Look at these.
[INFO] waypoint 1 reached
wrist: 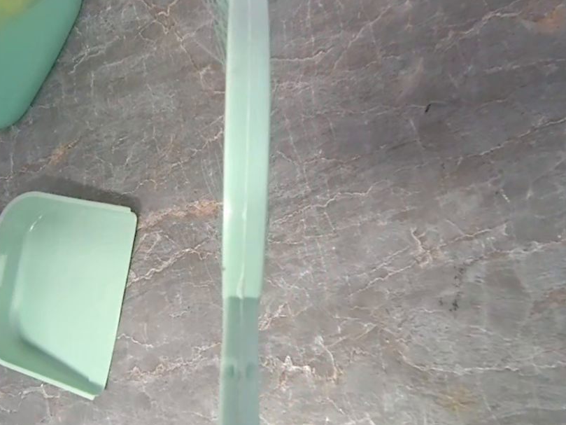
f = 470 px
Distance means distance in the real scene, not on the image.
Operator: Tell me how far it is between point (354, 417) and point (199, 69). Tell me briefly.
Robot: Around 26.4 centimeters.
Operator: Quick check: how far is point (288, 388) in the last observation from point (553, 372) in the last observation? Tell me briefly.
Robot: Straight line: 14.9 centimeters.
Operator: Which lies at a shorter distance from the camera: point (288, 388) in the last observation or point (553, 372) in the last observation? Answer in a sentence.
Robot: Point (553, 372) in the last observation is in front.
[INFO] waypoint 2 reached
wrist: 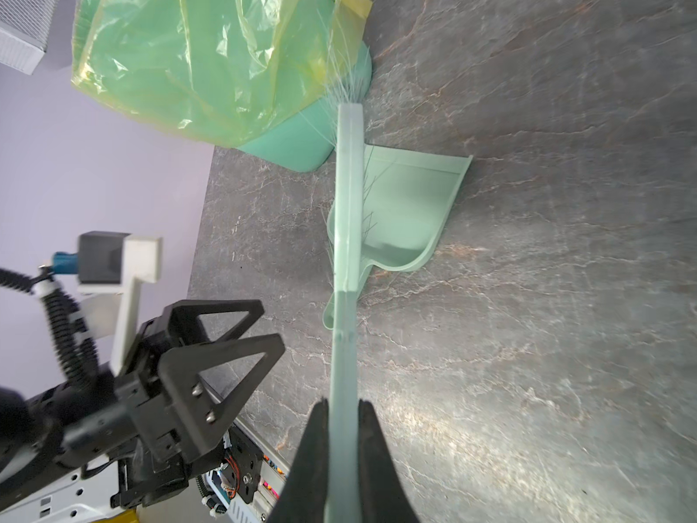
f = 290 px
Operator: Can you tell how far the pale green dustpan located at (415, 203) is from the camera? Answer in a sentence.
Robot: I'd estimate 31.9 centimeters.
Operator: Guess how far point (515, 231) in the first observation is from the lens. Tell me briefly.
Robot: Approximately 28.2 centimeters.
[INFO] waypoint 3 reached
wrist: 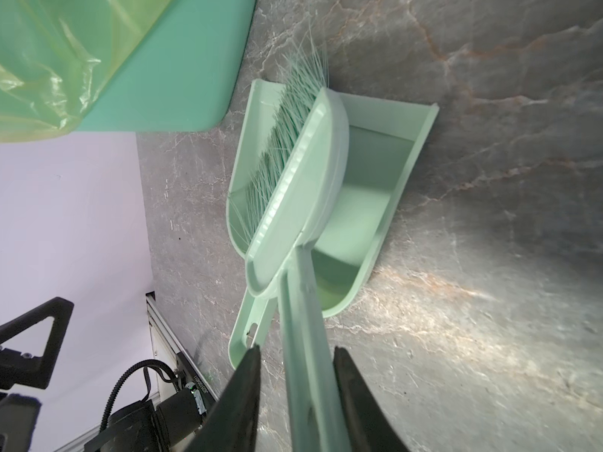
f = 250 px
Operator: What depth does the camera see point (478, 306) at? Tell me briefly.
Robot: 12.4 centimeters, roughly.
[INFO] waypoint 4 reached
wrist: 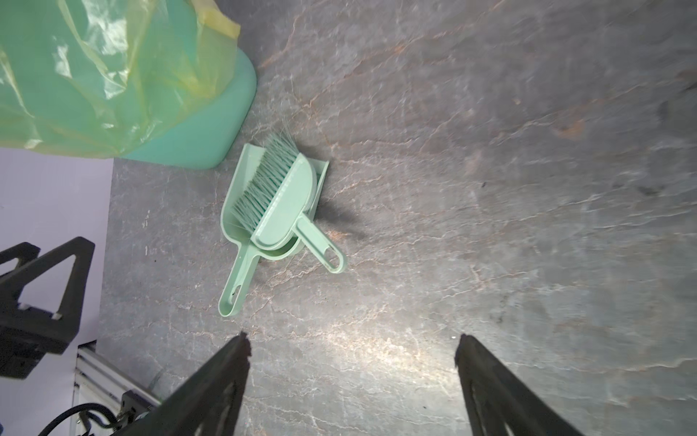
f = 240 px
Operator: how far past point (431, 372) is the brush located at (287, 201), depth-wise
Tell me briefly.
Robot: About 6.0 centimeters.
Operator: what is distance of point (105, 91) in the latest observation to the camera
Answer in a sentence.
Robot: Its depth is about 21.4 centimeters.
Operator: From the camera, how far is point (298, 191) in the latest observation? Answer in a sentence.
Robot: The camera is 29.4 centimeters from point (298, 191) in the latest observation.
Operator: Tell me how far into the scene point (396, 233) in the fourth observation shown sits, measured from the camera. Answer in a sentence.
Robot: I'd say 26.1 centimeters.
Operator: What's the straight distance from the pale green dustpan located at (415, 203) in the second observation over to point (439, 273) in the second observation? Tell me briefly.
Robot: Roughly 7.6 centimeters in a straight line.
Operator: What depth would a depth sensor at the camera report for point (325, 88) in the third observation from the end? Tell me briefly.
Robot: Somewhere near 31.3 centimeters.
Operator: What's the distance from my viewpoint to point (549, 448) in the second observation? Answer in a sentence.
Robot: I'd estimate 23.0 centimeters.
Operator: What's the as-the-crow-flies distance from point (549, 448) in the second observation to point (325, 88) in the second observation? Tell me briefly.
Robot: Somewhere around 36.6 centimeters.
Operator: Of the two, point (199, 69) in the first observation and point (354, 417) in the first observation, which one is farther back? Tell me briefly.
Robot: point (199, 69) in the first observation
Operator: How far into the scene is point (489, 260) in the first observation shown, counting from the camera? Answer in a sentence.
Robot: I'd say 28.4 centimeters.
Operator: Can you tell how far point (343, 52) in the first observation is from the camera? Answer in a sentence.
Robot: It's 33.4 centimeters away.
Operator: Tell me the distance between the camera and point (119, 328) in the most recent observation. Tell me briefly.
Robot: Maybe 49.2 centimeters.
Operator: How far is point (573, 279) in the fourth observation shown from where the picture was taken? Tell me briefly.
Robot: Close to 19.7 centimeters.
